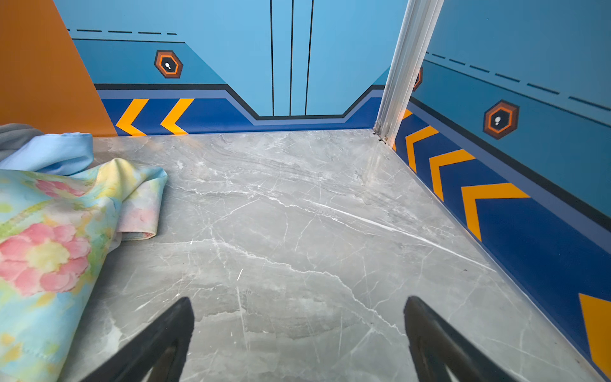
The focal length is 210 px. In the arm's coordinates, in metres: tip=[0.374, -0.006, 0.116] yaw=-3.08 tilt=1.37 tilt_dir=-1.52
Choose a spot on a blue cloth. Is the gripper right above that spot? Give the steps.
Blue cloth: at (60, 154)
Spot straight below the gripper: (290, 376)
Gap right in the image ≈ -0.263 m
Gap up in the image ≈ 0.170 m
Image right, in the arm's axes = (cos(yaw), sin(yaw)) = (cos(-3.08), sin(-3.08)) = (-0.998, -0.062)
Image up, in the arm's axes = (-sin(yaw), cos(yaw)) = (0.062, -0.998)
Move = gap right · image right + gap up · image up = -0.263 · (-0.998, -0.062) + 0.170 · (0.062, -0.998) = (0.273, -0.153) m
New position = tip + move = (0.374, -0.006) + (0.273, -0.153) = (0.647, -0.159) m
Length of the move = √(0.273² + (-0.153)²) = 0.313 m
Lined up (within 0.02 m)? 0.313 ≥ 0.02, so no
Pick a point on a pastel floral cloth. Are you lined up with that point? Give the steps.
Pastel floral cloth: at (66, 218)
Spot straight below the gripper: (290, 376)
Gap right in the image ≈ -0.182 m
Gap up in the image ≈ 0.079 m
Image right, in the arm's axes = (cos(yaw), sin(yaw)) = (cos(-3.08), sin(-3.08)) = (-0.998, -0.062)
Image up, in the arm's axes = (-sin(yaw), cos(yaw)) = (0.062, -0.998)
Move = gap right · image right + gap up · image up = -0.182 · (-0.998, -0.062) + 0.079 · (0.062, -0.998) = (0.187, -0.068) m
New position = tip + move = (0.374, -0.006) + (0.187, -0.068) = (0.561, -0.074) m
Length of the move = √(0.187² + (-0.068)²) = 0.199 m
Lined up (within 0.02 m)? 0.199 ≥ 0.02, so no
